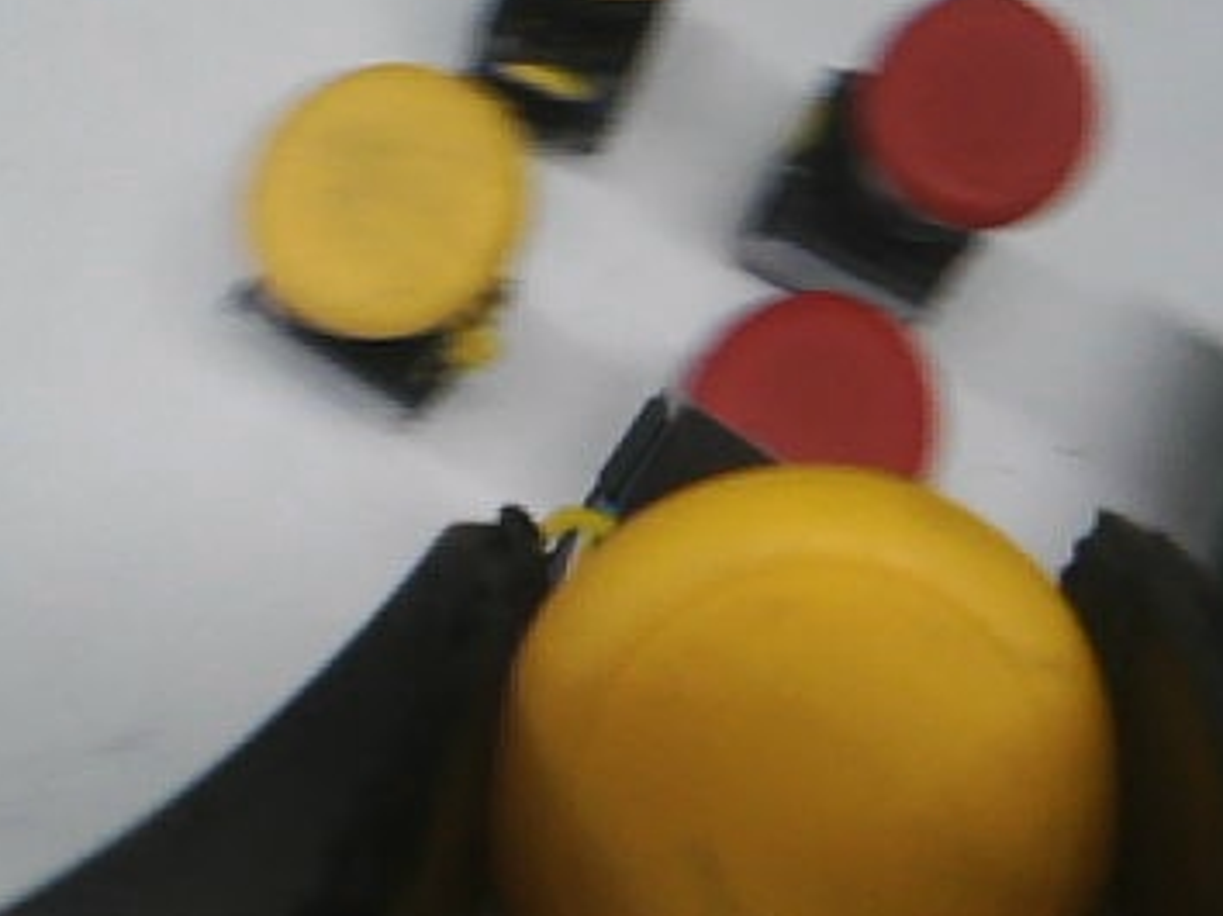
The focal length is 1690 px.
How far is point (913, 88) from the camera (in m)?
0.250
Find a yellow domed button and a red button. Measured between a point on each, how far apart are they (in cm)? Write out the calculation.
Yellow domed button: at (392, 174), depth ≈ 22.7 cm
Red button: at (813, 375), depth ≈ 23.5 cm
Offset in the image plane ≈ 6.3 cm
Depth offset = 23.5 - 22.7 = 0.8 cm
Straight-line distance = sqrt(offset in the image plane^2 + depth offset^2) = sqrt(6.3^2 + 0.8^2) = 6.4 cm
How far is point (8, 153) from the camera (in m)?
0.286
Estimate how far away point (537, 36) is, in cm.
27.3
